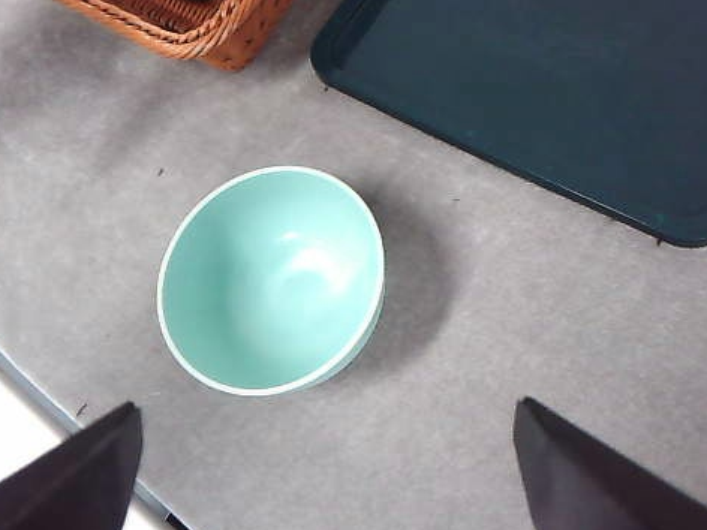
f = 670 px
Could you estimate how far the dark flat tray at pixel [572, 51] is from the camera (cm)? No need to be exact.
roughly 39 cm
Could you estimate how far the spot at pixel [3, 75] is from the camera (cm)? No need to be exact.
roughly 52 cm
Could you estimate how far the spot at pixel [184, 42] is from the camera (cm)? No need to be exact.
roughly 39 cm
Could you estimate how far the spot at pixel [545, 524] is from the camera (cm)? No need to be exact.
roughly 11 cm
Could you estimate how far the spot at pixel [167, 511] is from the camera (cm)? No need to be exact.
roughly 37 cm
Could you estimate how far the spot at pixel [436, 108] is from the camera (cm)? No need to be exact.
roughly 40 cm
